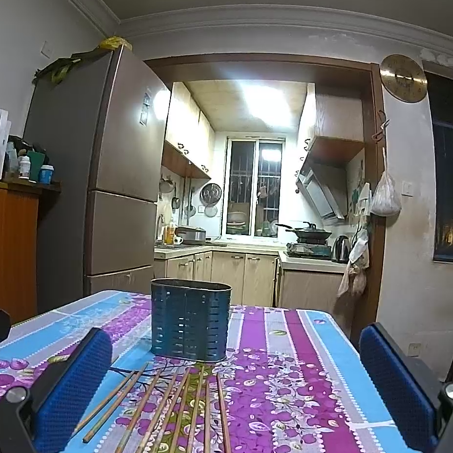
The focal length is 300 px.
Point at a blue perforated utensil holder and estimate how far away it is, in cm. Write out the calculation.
Pixel: (189, 314)
Edge pixels: (151, 317), (228, 323)
Span in the image = √((228 - 151)² + (323 - 317)²) = 77 px
Actual span ≈ 14.3 cm
Distance = focal length × actual span / span in the image = 300 × 14.3 / 77 = 55.7 cm
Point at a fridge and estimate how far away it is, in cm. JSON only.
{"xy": [97, 122], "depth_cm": 110.3}
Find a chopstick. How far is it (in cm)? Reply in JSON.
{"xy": [132, 380], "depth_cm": 41.7}
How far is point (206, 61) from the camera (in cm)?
169.8
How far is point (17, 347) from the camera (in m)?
0.443
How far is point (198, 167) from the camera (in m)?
3.247
